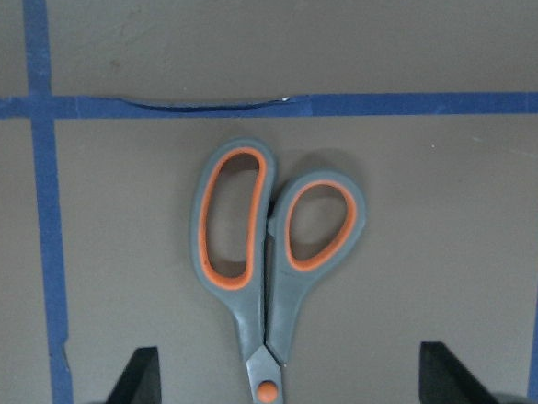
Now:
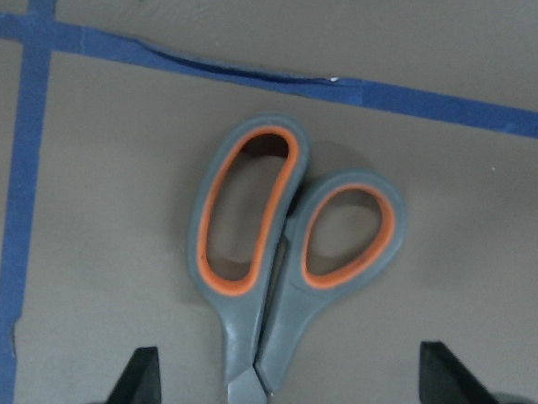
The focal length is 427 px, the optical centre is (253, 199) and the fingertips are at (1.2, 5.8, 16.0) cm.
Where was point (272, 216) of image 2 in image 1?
[255, 220]
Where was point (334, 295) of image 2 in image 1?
[319, 274]
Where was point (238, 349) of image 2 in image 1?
[249, 332]
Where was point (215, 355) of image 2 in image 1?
[231, 340]
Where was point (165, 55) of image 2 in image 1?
[145, 106]
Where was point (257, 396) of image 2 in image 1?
[272, 368]
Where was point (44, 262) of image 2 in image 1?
[79, 290]
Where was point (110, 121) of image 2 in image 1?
[111, 167]
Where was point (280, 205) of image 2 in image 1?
[259, 210]
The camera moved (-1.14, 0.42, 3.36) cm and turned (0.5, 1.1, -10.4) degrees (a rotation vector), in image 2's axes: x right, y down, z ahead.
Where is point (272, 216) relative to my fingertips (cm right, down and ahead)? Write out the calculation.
In image 1: (255, 220)
Lens distortion: small
With the camera's turn undone = (255, 220) rotated by (-0.5, -1.1, 10.4) degrees = (243, 223)
Parallax in x = 243 − 272 = -29 px
Pixels from centre = 243 − 253 = -10 px
Depth = (focal length × move right − pixels from centre × move ahead) ÷ parallax = (427 × (-1.14) − (-10) × 3.36) ÷ (-29) = (-486.78 − (-33.6)) ÷ (-29) = -453.18 ÷ (-29) = 15.6 cm
Right of the camera = (x − centre x) × depth ÷ focal length = (272 − 253) × 15.6 ÷ 427 = 0.7 cm
Down from the camera = (y − centre y) × depth ÷ focal length = (216 − 199) × 15.6 ÷ 427 = 0.6 cm
Offset = (right, down, depth) − fingertips = (0.7, 0.6, 15.6) − (1.2, 5.8, 16.0) = (-0.5, -5.2, -0.4) cm
Would closing now pinch that exact spot? no
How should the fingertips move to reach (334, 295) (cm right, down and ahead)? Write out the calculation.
In image 1: (319, 274)
Lens distortion: small
With the camera's turn undone = (319, 274) rotated by (-0.5, -1.1, 10.4) degrees = (296, 288)
Parallax in x = 296 − 334 = -38 px
Pixels from centre = 296 − 253 = 43 px
Depth = (focal length × move right − pixels from centre × move ahead) ÷ parallax = (427 × (-1.14) − 43 × 3.36) ÷ (-38) = (-486.78 − 144.48) ÷ (-38) = -631.26 ÷ (-38) = 16.6 cm
Right of the camera = (x − centre x) × depth ÷ focal length = (334 − 253) × 16.6 ÷ 427 = 3.1 cm
Down from the camera = (y − centre y) × depth ÷ focal length = (295 − 199) × 16.6 ÷ 427 = 3.7 cm
Offset = (right, down, depth) − fingertips = (3.1, 3.7, 16.6) − (1.2, 5.8, 16.0) = (1.9, -2.1, 0.6) cm
Would closing now pinch that exact spot? no
